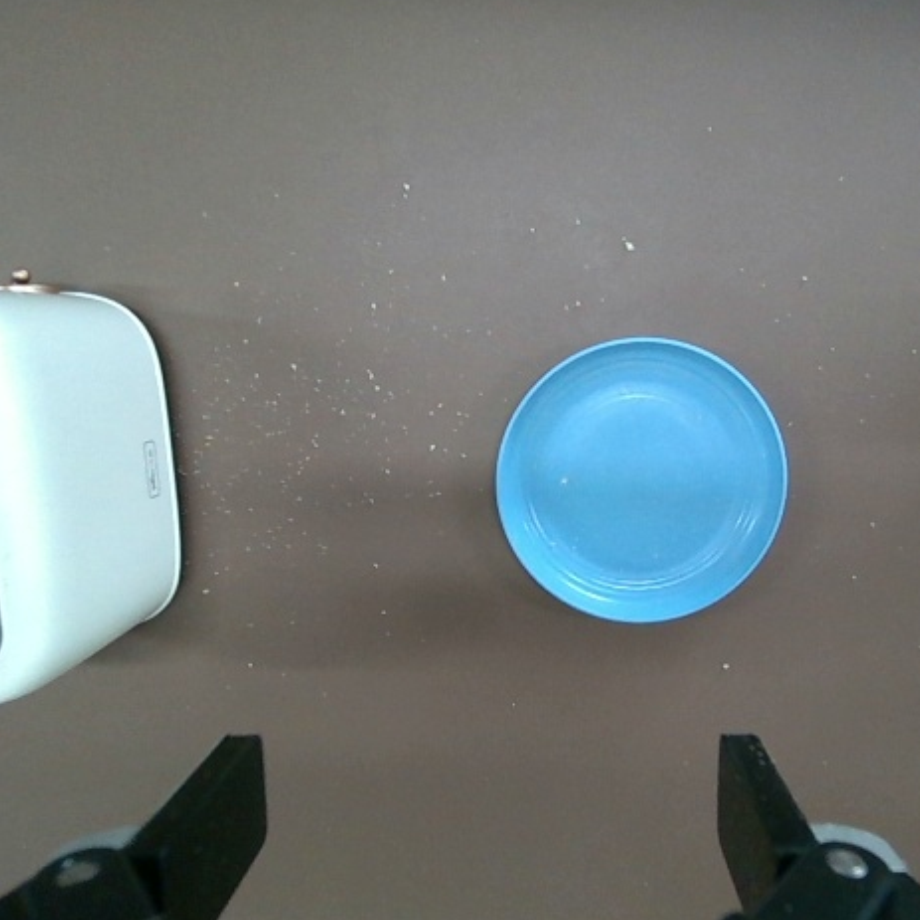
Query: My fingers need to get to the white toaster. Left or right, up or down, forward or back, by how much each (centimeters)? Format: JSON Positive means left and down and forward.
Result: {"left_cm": 25.0, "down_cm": -2.1, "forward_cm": 23.2}
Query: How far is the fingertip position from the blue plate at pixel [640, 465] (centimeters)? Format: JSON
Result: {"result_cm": 38.8}
